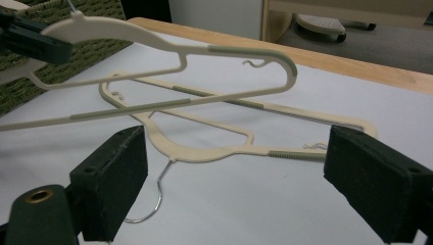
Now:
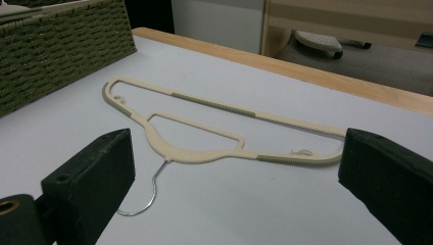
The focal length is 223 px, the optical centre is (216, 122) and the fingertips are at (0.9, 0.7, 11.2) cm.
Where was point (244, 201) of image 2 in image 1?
[257, 202]
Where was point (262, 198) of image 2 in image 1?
[277, 198]
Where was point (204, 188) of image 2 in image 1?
[213, 189]
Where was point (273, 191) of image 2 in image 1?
[287, 189]
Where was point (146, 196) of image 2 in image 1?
[152, 200]
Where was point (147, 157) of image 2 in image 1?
[151, 157]
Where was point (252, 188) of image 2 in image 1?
[265, 187]
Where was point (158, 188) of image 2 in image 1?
[163, 191]
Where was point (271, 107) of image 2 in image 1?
[279, 98]
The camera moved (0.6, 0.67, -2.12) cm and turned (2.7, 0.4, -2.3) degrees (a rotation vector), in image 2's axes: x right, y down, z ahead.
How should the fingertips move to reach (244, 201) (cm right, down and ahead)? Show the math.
Match in image 1: (257, 202)
Lens distortion: small
With the camera's turn undone = (257, 202) rotated by (-2.7, -0.4, 2.3) degrees = (253, 216)
Shift in y = 216 - 201 = 15 px
Pixels from centre = 216 - 122 = 94 px
Depth = (focal length · move down - pixels from centre · move ahead) / shift = (223 · 0.67 - 94 · (-2.12)) / 15 = (149.41 - (-199.28)) / 15 = 348.69 / 15 = 23.2 cm
Right of the camera = (x - centre x) · depth / focal length = (244 - 216) · 23.2 / 223 = 2.9 cm
Down from the camera = (y - centre y) · depth / focal length = (201 - 122) · 23.2 / 223 = 8.2 cm
From the fingertips = (right, down, depth) - fingertips = (2.9, 8.2, 23.2) - (0.9, 0.7, 11.2) = (2.0, 7.5, 12.0) cm
Between the fingers? no
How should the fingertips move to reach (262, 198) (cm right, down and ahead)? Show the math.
Match in image 1: (277, 198)
Lens distortion: small
With the camera's turn undone = (277, 198) rotated by (-2.7, -0.4, 2.3) degrees = (273, 212)
Shift in y = 212 - 198 = 14 px
Pixels from centre = 212 - 122 = 90 px
Depth = (focal length · move down - pixels from centre · move ahead) / shift = (223 · 0.67 - 90 · (-2.12)) / 14 = (149.41 - (-190.8)) / 14 = 340.21 / 14 = 24.3 cm
Right of the camera = (x - centre x) · depth / focal length = (262 - 216) · 24.3 / 223 = 5.0 cm
Down from the camera = (y - centre y) · depth / focal length = (198 - 122) · 24.3 / 223 = 8.3 cm
From the fingertips = (right, down, depth) - fingertips = (5.0, 8.3, 24.3) - (0.9, 0.7, 11.2) = (4.1, 7.6, 13.1) cm
Between the fingers? no
